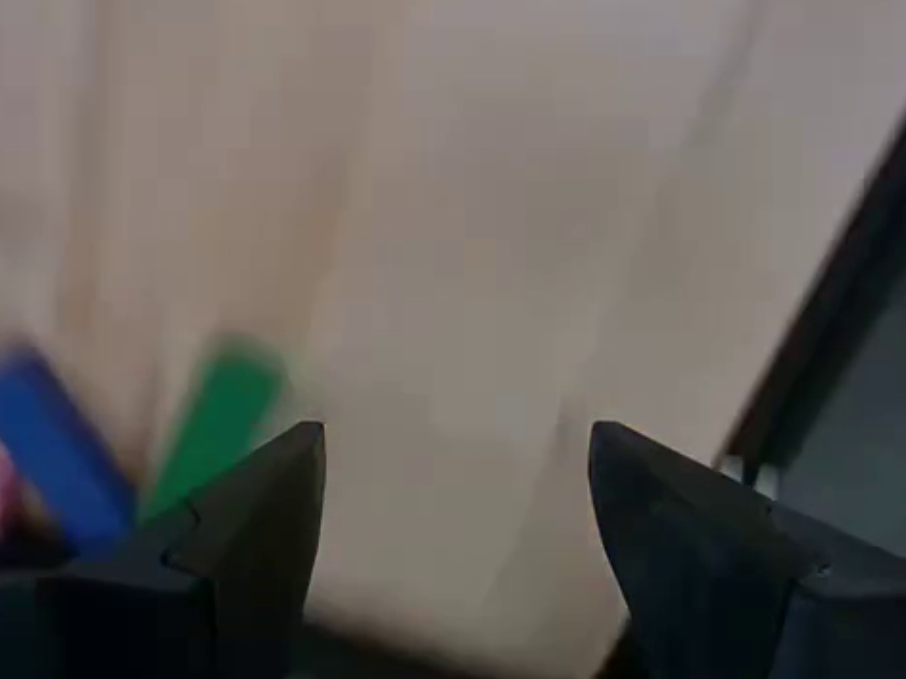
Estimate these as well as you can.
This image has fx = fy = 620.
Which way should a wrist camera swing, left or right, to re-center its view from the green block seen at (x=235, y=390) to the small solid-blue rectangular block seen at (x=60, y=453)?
Left

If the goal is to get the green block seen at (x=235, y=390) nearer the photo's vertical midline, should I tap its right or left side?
Left

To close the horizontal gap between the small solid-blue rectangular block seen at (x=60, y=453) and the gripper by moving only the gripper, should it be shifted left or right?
Left

